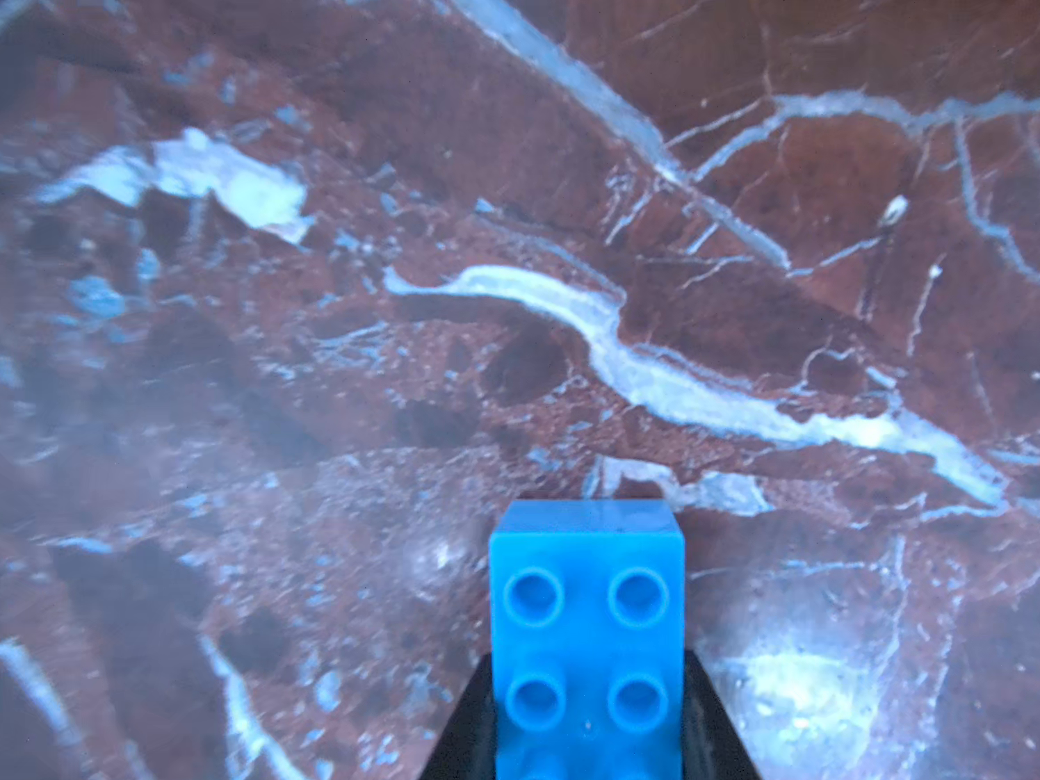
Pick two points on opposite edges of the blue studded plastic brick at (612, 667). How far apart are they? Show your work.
Real size ≈ 3.1 cm
Edge pixels: (493, 667), (682, 667)
Apparent size = 682 - 493 = 189 px
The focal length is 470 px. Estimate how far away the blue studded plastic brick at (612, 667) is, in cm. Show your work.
Depth = focal length · real size / apparent size = 470 · 3.1 / 189 = 7.7 cm
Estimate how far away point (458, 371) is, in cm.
9.4
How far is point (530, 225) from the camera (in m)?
0.09
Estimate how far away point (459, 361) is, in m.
0.09
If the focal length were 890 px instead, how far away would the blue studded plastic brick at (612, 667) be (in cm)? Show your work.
Depth = focal length · real size / apparent size = 890 · 3.1 / 189 = 14.6 cm
